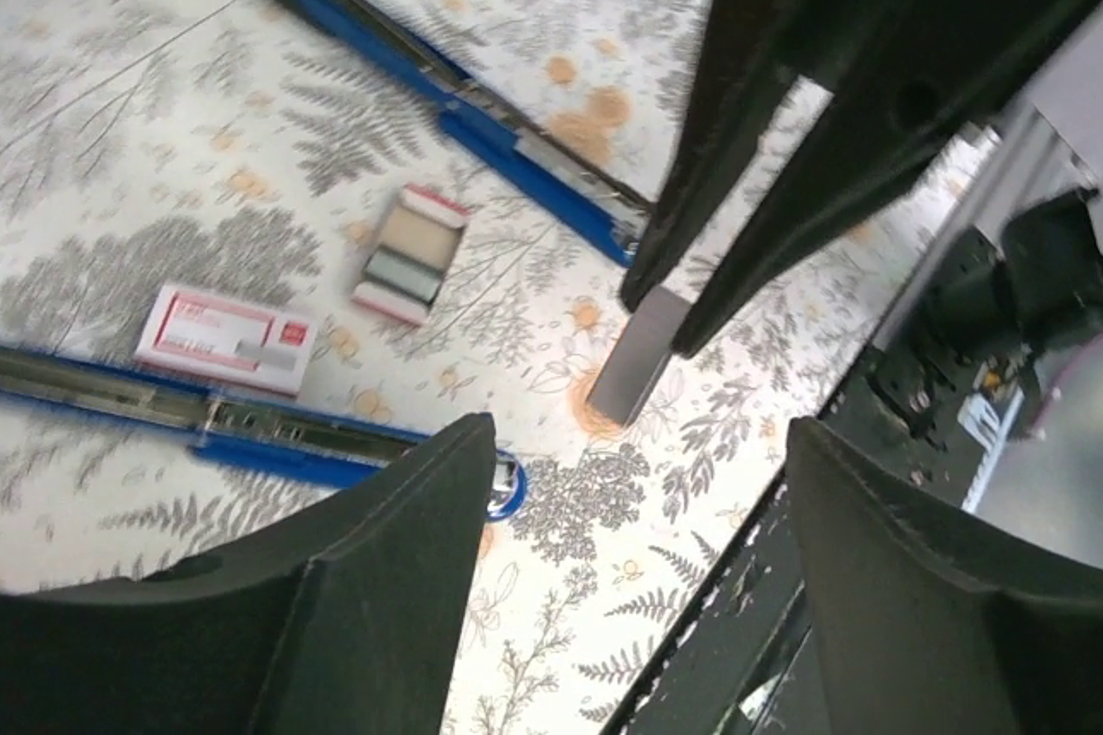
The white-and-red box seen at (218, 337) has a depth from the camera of 334 millimeters.
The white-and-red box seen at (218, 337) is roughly 38 millimeters across.
